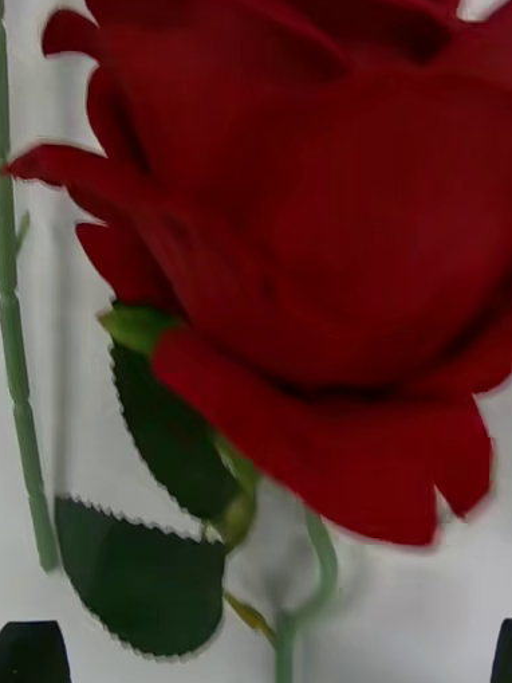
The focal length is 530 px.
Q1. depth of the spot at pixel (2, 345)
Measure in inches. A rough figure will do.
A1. about 7in

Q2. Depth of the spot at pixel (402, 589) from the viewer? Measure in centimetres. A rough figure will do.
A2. about 13cm

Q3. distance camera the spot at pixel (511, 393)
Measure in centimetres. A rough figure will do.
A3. about 11cm

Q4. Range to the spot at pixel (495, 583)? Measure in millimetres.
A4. about 121mm

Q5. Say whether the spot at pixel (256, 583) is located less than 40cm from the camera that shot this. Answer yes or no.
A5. yes

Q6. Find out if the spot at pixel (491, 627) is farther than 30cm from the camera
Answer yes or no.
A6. no

